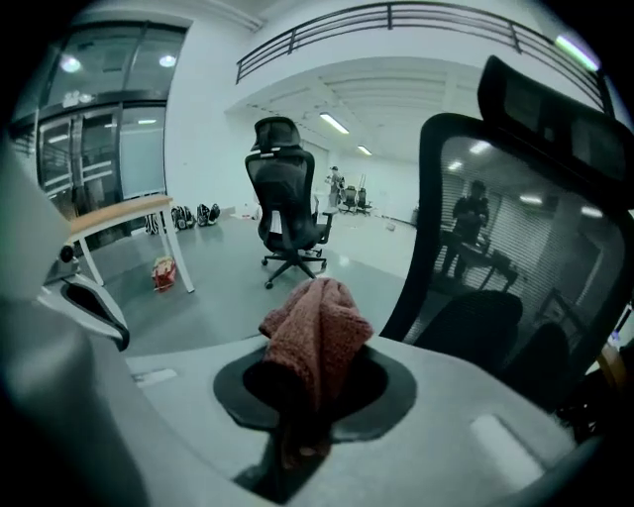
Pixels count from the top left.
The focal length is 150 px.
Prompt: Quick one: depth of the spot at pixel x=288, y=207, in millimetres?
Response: 947 mm.

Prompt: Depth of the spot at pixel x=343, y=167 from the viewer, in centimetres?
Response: 540.3 cm.

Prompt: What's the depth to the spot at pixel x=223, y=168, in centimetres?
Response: 264.7 cm.

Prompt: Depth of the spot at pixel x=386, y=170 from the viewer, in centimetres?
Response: 498.7 cm.

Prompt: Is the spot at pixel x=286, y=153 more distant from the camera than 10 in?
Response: Yes.

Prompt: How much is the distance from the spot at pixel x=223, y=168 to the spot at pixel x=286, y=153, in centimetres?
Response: 299.3 cm.

